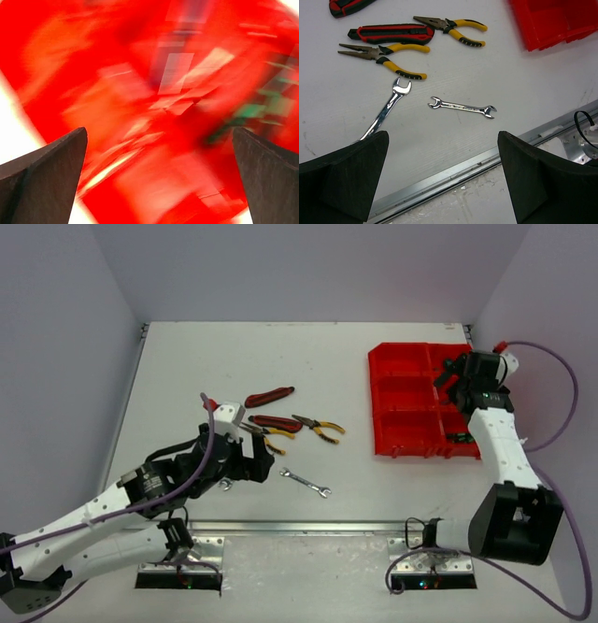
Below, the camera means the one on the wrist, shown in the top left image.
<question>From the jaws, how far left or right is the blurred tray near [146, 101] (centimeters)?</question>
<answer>left 1.3 centimeters</answer>
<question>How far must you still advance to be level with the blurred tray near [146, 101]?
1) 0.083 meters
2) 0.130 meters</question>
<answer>1) 0.083 meters</answer>
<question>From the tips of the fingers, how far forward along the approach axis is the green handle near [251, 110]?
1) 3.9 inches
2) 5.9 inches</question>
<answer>1) 3.9 inches</answer>
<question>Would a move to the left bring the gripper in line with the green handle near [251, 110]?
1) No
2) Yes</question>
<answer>1) No</answer>
